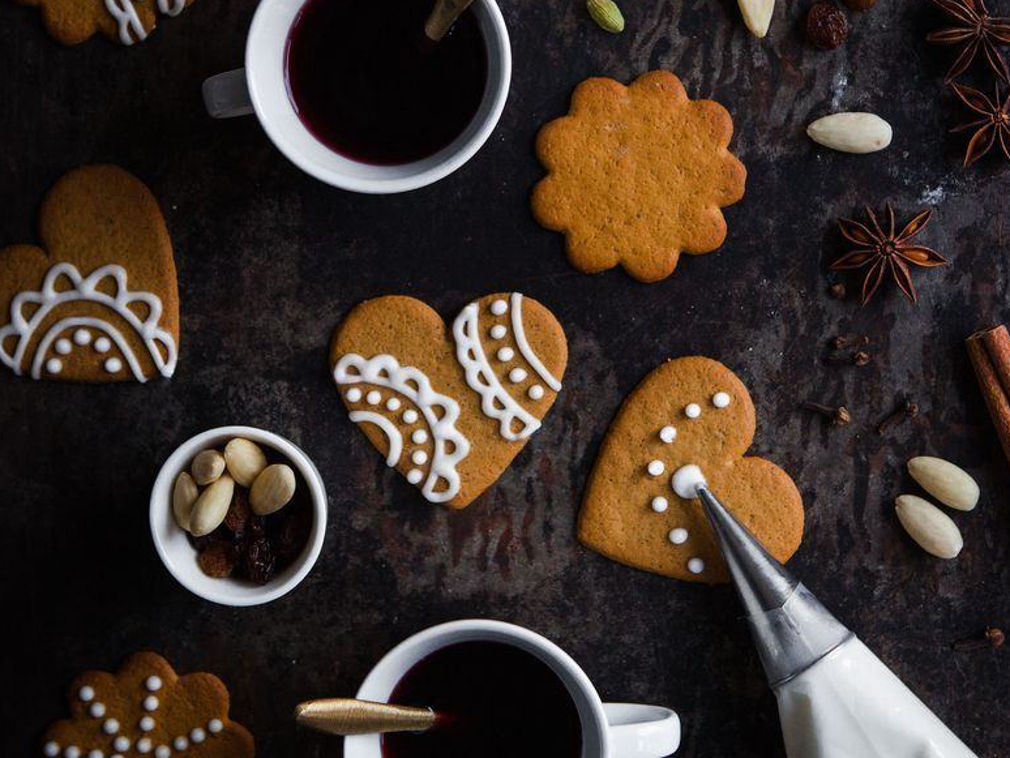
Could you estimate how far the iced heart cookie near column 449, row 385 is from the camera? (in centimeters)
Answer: 44.0 cm.
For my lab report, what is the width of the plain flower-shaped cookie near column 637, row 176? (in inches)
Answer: I'd put it at 2.3 in.
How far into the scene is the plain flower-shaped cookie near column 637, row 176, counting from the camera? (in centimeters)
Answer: That's 43.9 cm.
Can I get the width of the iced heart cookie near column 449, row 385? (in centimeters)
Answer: Just about 6.0 cm.
